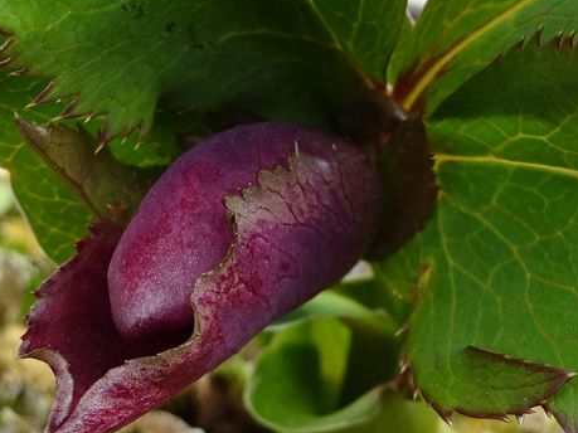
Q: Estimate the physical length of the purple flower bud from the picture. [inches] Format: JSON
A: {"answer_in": 1.1}
